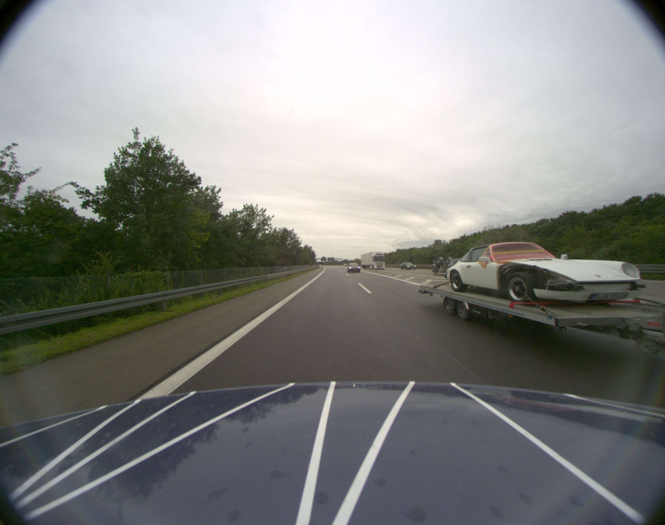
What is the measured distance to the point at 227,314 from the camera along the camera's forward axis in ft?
27.4

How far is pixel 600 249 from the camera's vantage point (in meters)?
2.83

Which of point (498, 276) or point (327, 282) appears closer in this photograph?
point (498, 276)

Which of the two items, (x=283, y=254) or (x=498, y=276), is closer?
(x=498, y=276)

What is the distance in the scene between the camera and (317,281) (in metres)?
22.4

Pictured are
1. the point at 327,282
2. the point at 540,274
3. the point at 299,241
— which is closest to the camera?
the point at 540,274

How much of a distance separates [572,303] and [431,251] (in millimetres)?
59228

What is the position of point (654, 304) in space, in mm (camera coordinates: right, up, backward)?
(3197, -390, -2331)

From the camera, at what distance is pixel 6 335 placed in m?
4.10

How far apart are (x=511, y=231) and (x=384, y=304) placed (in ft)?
102

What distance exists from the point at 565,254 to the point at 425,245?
66748 mm

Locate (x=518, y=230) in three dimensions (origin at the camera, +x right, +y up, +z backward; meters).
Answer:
(24.05, 4.50, -30.47)

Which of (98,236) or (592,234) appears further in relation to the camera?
(98,236)

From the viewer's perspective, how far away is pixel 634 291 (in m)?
2.48

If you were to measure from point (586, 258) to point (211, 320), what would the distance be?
28.4 ft

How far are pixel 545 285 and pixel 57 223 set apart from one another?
18378 millimetres

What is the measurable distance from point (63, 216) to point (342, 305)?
1245 cm

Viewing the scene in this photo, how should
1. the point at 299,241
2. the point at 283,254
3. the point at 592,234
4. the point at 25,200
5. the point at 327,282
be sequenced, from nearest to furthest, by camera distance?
the point at 592,234 < the point at 25,200 < the point at 327,282 < the point at 283,254 < the point at 299,241

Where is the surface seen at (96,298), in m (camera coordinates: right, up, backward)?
(-7.59, -1.07, -7.45)

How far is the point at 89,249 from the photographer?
1037 centimetres

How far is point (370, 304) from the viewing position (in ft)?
30.8

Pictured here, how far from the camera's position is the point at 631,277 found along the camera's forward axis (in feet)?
8.34

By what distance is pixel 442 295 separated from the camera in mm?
6805
